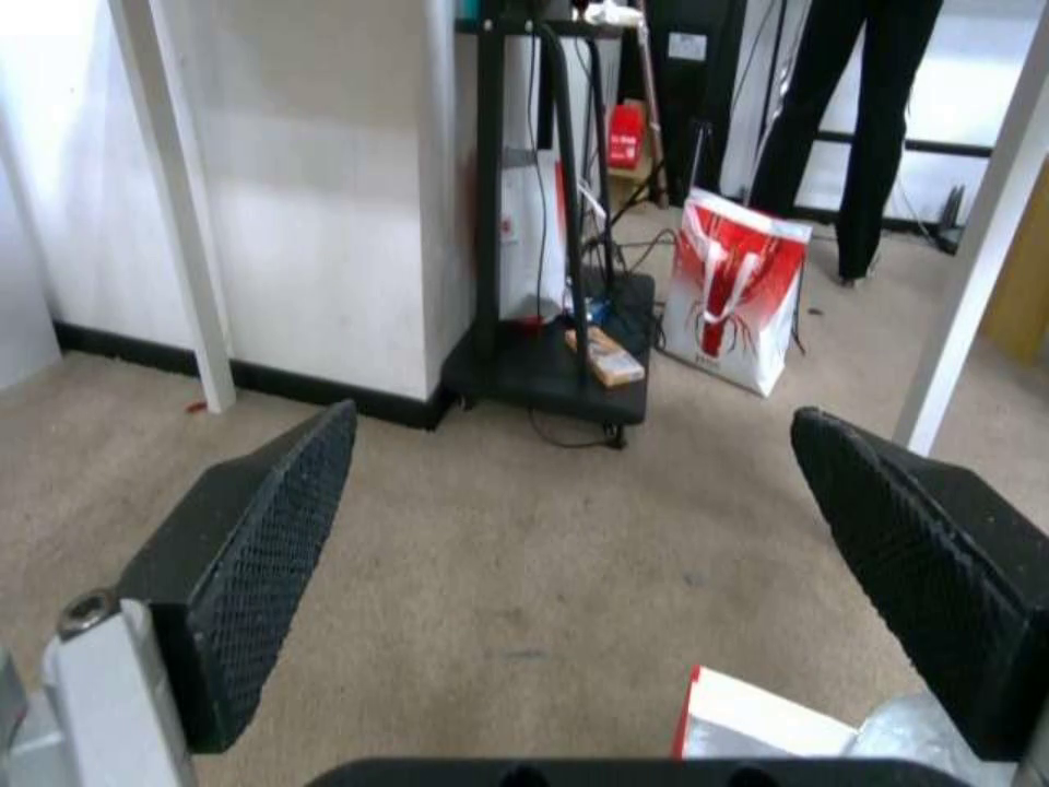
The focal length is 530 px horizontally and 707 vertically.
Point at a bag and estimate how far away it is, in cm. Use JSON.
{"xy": [738, 260], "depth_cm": 119.6}
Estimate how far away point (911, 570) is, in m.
0.087
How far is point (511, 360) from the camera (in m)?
1.136
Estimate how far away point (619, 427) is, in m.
1.070
